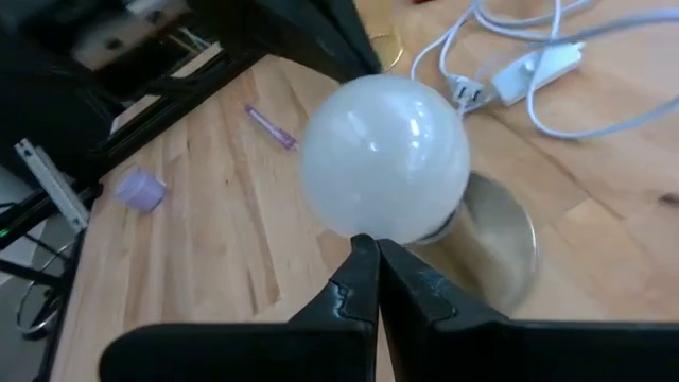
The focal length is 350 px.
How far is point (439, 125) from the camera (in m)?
0.108
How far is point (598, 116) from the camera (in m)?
0.235
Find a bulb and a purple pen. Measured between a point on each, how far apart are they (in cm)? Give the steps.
Bulb: at (385, 146), depth: about 10.6 cm
Purple pen: at (286, 139), depth: about 37.8 cm
Offset in the image plane: about 8.9 cm
Depth offset = 37.8 - 10.6 = 27.2 cm
Distance = sqrt(offset in the image plane^2 + depth offset^2) = sqrt(8.9^2 + 27.2^2) = 28.6 cm
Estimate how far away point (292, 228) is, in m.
0.308
